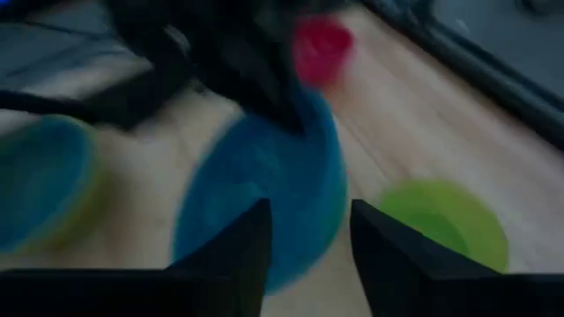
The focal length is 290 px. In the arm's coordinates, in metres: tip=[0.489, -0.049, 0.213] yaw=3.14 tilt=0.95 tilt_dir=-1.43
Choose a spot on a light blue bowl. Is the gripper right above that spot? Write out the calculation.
Light blue bowl: at (270, 164)
Spot straight below the gripper: (335, 293)
Error right in the image ≈ -0.036 m
Error up in the image ≈ 0.073 m
Image right, in the arm's axes = (cos(yaw), sin(yaw)) = (cos(3.14), sin(3.14)) = (-1.000, 0.002)
Image up, in the arm's axes = (-sin(yaw), cos(yaw)) = (-0.002, -1.000)
Move = error right × image right + error up × image up = -0.036 × (-1.000, 0.002) + 0.073 × (-0.002, -1.000) = (0.036, -0.073) m
New position = tip + move = (0.489, -0.049) + (0.036, -0.073) = (0.525, -0.122) m
Length of the move = √(0.036² + (-0.073)²) = 0.081 m
Lined up (within 0.02 m)? 0.081 ≥ 0.02, so no
